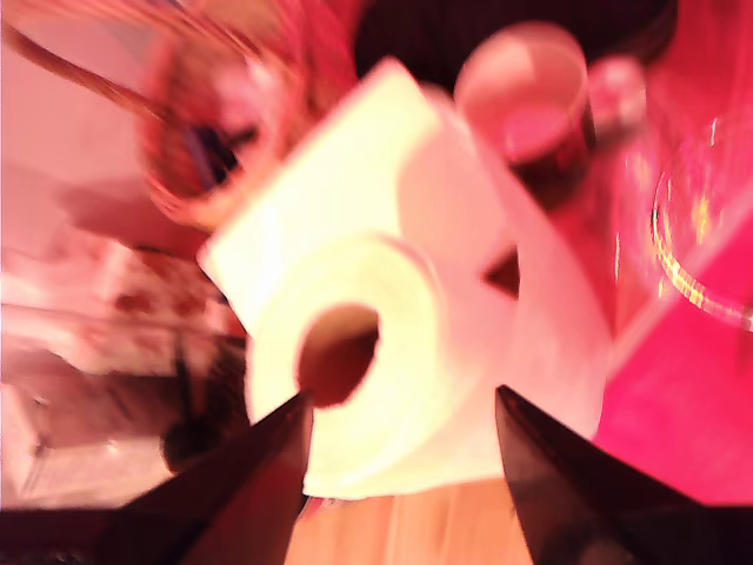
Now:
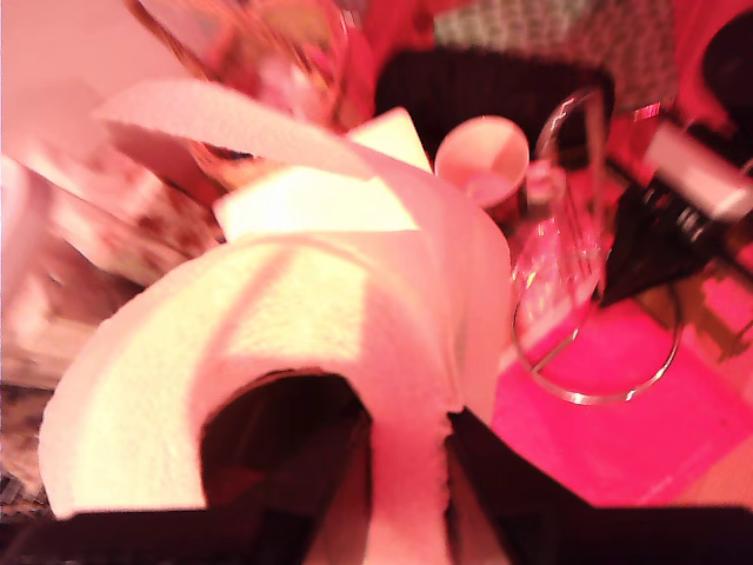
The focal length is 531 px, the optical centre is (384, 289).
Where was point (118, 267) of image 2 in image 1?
[111, 364]
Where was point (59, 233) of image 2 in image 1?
[32, 344]
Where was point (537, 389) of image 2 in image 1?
[691, 382]
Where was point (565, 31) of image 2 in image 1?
out of view
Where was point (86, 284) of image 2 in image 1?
[79, 396]
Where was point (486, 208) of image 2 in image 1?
[542, 156]
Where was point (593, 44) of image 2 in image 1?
out of view
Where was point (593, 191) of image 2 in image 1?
[684, 86]
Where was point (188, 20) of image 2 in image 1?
[117, 52]
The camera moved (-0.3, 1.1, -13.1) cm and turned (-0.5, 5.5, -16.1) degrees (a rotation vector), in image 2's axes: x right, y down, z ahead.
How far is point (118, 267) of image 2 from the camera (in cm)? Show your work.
Same point in image 1: (111, 364)
Lens distortion: small
With the camera's turn undone = (111, 364) rotated by (0.5, -5.5, 16.1) degrees = (33, 273)
Disparity in x = 33 - 118 = -85 px
Pixels from centre = 33 - 384 = -351 px
Depth = (focal length × move right - pixels from centre × move ahead) / disparity = (531 × (-0.3) - (-351) × (-13.1)) / (-85) = (-159.3 - 4598.1) / (-85) = -4757.4 / (-85) = 56.0 cm
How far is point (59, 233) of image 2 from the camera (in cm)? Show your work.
Same point in image 1: (32, 344)
Lens distortion: small
With the camera's turn undone = (32, 344) rotated by (0.5, -5.5, 16.1) degrees = (-47, 229)
Disparity in x = -47 - 59 = -106 px
Pixels from centre = -47 - 384 = -431 px
Depth = (focal length × move right - pixels from centre × move ahead) / disparity = (531 × (-0.3) - (-431) × (-13.1)) / (-106) = (-159.3 - 5646.1) / (-106) = -5805.4 / (-106) = 54.8 cm
